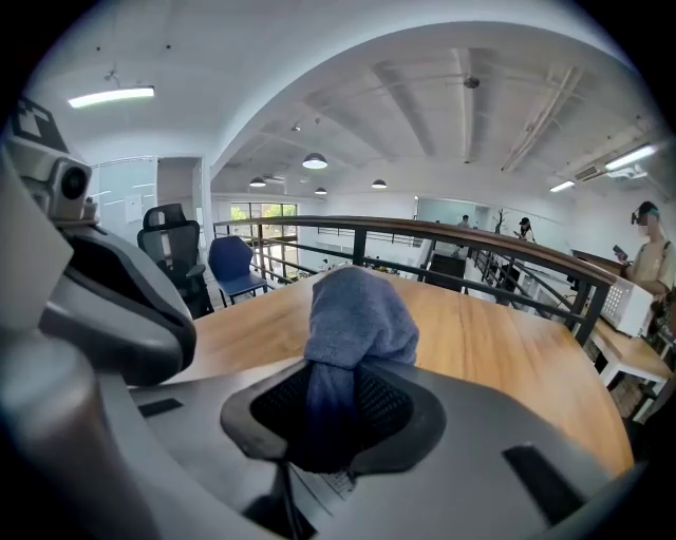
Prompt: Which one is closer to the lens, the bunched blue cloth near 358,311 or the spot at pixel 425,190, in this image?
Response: The bunched blue cloth near 358,311.

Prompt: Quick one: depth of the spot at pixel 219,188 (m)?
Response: 4.17 metres.

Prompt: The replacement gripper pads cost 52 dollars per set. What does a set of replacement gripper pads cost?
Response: A set of replacement gripper pads costs 52 dollars.

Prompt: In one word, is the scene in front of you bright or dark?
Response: Bright.

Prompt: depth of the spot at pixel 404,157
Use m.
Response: 4.58 metres.

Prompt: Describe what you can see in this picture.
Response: A blue-grey cloth is held in a dark gripper above a wooden table, next to a railing that overlooks a bright, white-walled indoor space with chairs and a few people.

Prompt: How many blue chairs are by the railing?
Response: Just one.

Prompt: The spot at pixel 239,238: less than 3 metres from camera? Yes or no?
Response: Yes.

